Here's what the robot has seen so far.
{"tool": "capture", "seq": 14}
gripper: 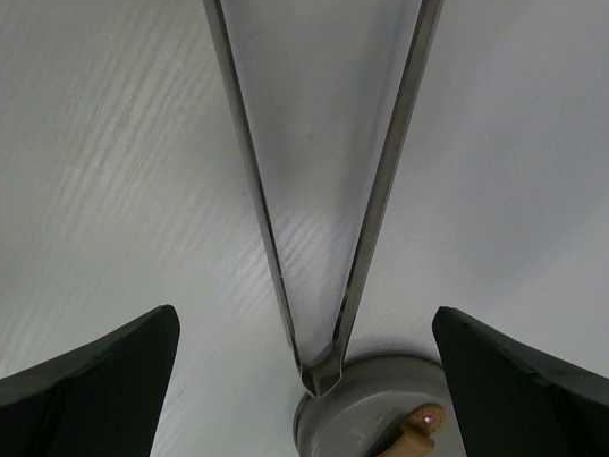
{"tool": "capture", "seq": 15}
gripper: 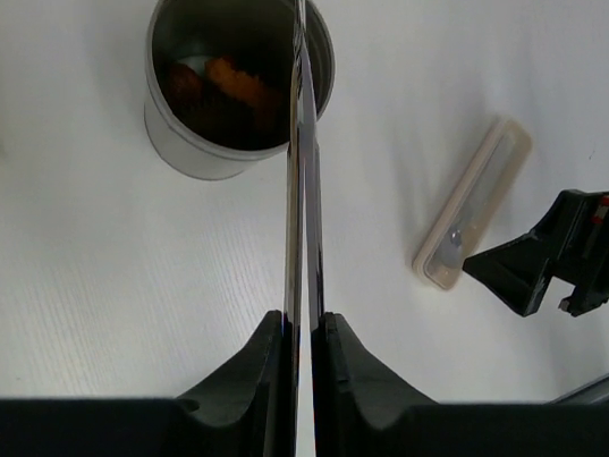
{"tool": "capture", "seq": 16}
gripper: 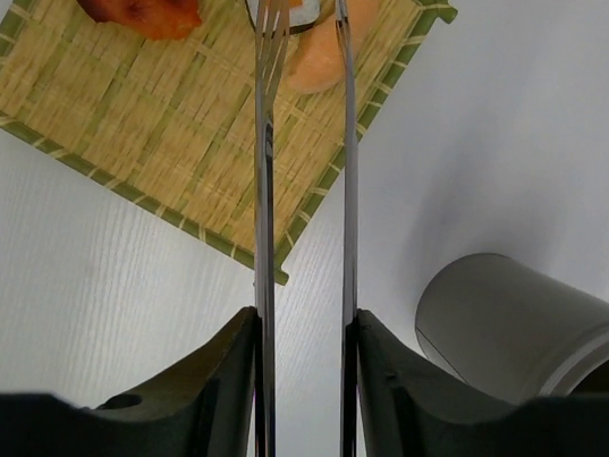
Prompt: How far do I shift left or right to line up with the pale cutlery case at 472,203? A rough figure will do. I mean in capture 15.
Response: 17 cm to the right

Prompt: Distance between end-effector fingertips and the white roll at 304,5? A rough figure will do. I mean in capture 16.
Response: roughly 20 cm

